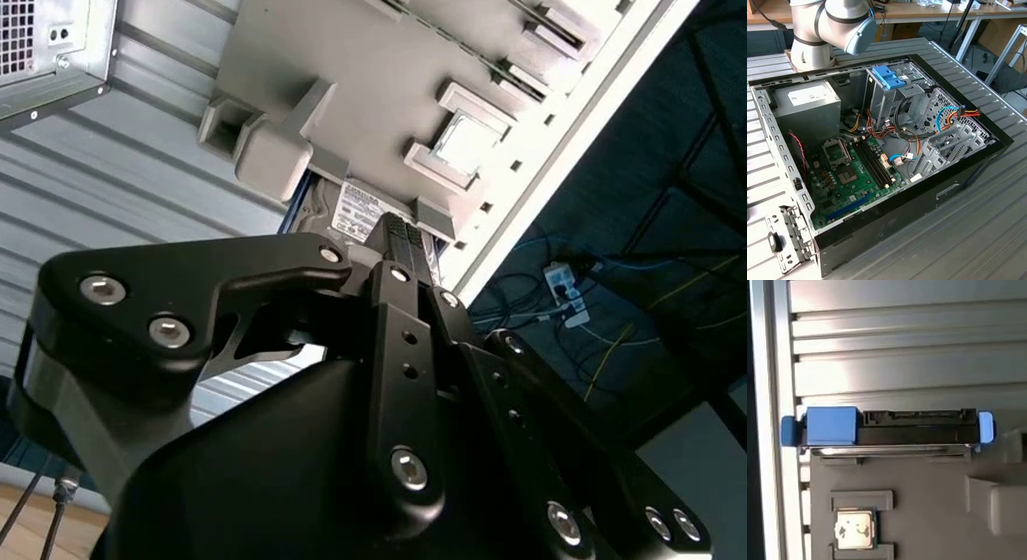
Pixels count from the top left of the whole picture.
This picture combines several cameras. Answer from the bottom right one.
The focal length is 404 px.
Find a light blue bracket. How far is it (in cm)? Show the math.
Position in the image: (832, 427)
Edges: (806, 425), (858, 425)
Size in pixels = 858 - 806 = 52 px
True size ≈ 2.8 cm
Depth = focal length · true size / size in pixels = 404 · 2.8 / 52 = 21.8 cm
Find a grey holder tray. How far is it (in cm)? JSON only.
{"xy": [932, 511], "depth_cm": 36.6}
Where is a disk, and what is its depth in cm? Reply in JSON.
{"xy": [888, 427], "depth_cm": 22.0}
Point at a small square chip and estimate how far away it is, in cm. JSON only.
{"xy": [856, 529], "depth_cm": 35.2}
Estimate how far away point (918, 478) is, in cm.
36.6
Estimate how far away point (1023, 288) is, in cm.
38.0
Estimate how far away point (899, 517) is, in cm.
36.5
